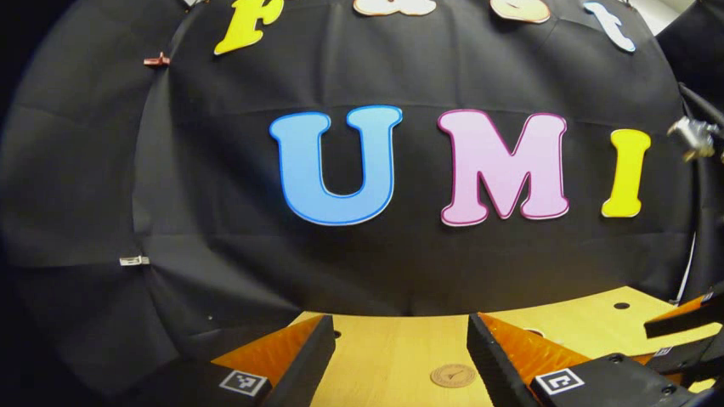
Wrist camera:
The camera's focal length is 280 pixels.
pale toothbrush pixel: pale toothbrush not visible
depth to the round coaster (centimetres): 41.8
Euclidean point (285, 127)–point (421, 387) (centimetres): 73.2
